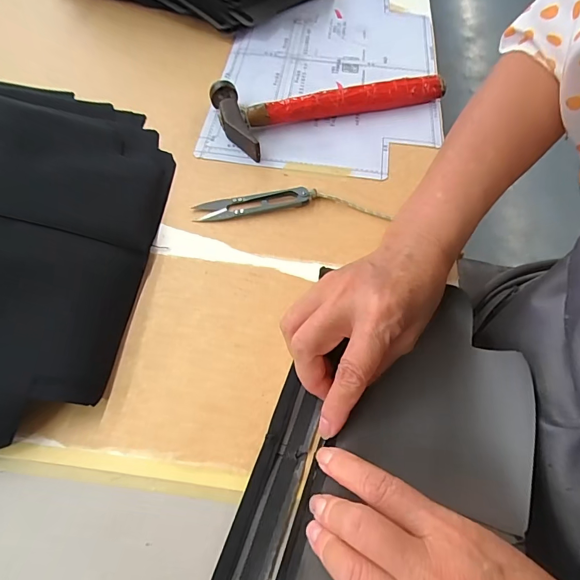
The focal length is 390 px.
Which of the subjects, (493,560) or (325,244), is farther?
(325,244)

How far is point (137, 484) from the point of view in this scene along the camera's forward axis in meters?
0.245

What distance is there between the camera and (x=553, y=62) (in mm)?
288

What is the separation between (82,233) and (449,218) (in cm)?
27.3

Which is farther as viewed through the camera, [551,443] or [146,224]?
[146,224]

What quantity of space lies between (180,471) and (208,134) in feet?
1.027

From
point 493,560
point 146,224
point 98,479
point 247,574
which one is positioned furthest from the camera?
point 146,224

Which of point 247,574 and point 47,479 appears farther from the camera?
point 47,479

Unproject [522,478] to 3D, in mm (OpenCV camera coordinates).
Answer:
(144, 116, 243)

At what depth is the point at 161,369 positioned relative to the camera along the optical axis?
28.1 centimetres

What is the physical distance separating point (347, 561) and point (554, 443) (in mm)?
152

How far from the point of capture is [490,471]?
248mm

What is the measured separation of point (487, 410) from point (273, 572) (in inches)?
6.69

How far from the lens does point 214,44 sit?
0.484 meters

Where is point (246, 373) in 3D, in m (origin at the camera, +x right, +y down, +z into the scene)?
(-0.031, 0.060, 0.283)

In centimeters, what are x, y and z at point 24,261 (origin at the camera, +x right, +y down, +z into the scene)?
(-18.5, -2.0, 27.4)

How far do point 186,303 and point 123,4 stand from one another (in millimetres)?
460

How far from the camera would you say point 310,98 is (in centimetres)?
39.8

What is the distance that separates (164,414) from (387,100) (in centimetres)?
37.3

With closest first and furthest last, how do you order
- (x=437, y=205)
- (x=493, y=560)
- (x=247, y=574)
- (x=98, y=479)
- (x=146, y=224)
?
1. (x=493, y=560)
2. (x=247, y=574)
3. (x=98, y=479)
4. (x=437, y=205)
5. (x=146, y=224)

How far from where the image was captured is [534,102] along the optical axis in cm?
29.3

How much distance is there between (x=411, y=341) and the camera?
260 millimetres

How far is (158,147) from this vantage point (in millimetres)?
397
